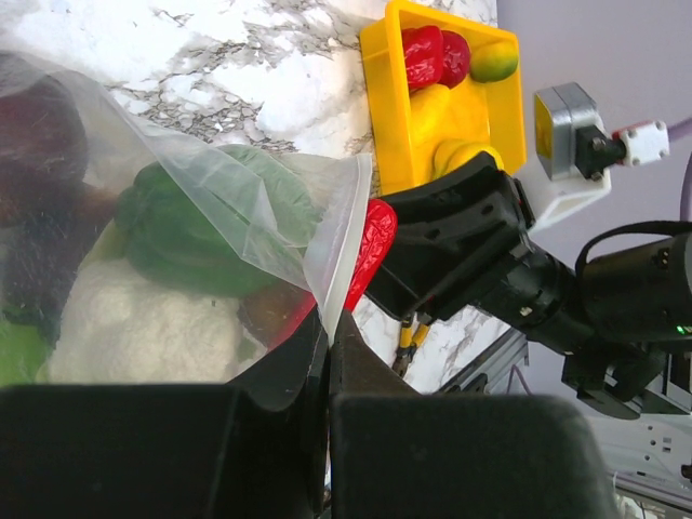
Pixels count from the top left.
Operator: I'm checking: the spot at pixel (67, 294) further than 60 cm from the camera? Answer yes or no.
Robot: no
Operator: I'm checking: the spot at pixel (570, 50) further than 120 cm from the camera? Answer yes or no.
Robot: no
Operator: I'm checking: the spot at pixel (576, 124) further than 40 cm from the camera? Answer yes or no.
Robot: no
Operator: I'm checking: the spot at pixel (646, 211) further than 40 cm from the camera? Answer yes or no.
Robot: yes
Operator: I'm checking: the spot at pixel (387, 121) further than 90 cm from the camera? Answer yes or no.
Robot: no
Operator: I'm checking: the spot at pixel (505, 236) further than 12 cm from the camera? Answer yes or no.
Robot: yes
